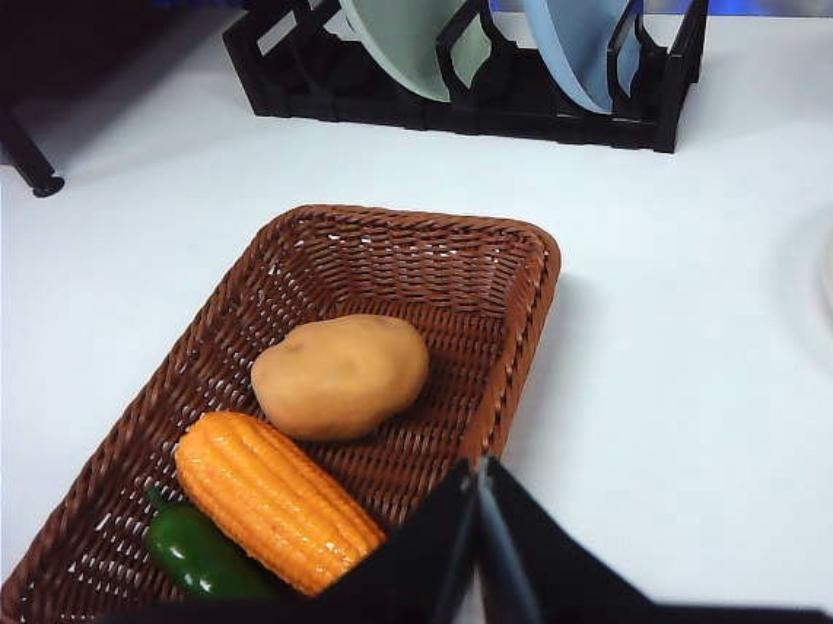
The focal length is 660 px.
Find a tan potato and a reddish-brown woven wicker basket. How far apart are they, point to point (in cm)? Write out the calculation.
Tan potato: pixel (339, 375), depth ~ 32.8 cm
Reddish-brown woven wicker basket: pixel (514, 312), depth ~ 36.9 cm
Difference across the image ~ 9.6 cm
Depth difference = 36.9 - 32.8 = 4.1 cm
Total distance = sqrt(difference across the image**2 + depth difference**2) = sqrt(9.6**2 + 4.1**2) = 10.4 cm
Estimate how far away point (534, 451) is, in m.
0.369
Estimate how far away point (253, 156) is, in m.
0.611
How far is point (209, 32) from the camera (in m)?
0.808
